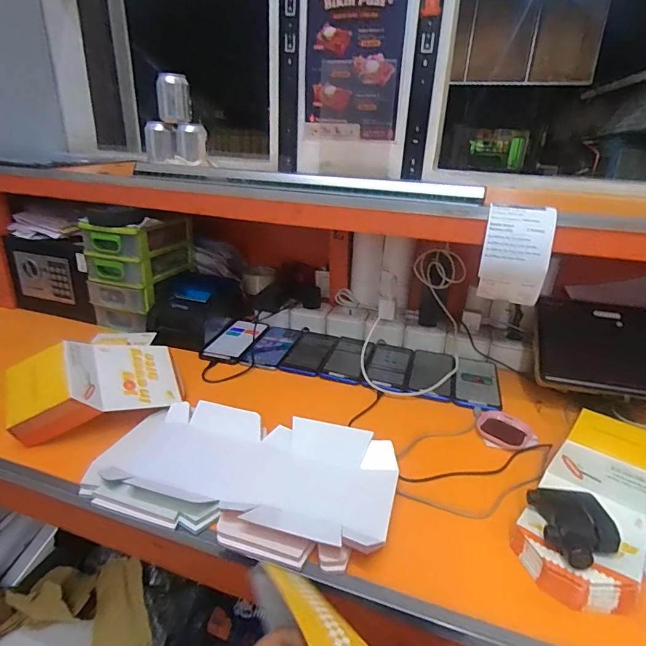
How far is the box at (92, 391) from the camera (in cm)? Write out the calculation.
Opposite edges: (4, 409), (172, 360)
Physical size ≈ 24.0 cm
Size in pixels = sqrt((172 - 4)^2 + (409 - 360)^2) = 175 px
Focal length ≈ 430 px
Distance from the camera = focal length * physical size / size in pixels = 430 * 24.0 / 175 = 59.0 cm
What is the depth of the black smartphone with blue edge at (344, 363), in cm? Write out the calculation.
Opposite edges: (344, 337), (344, 381)
Physical size ≈ 8.4 cm
Size in pixels = 381 - 337 = 44 px
Distance from the camera = focal length * physical size / size in pixels = 430 * 8.4 / 44 = 82.1 cm
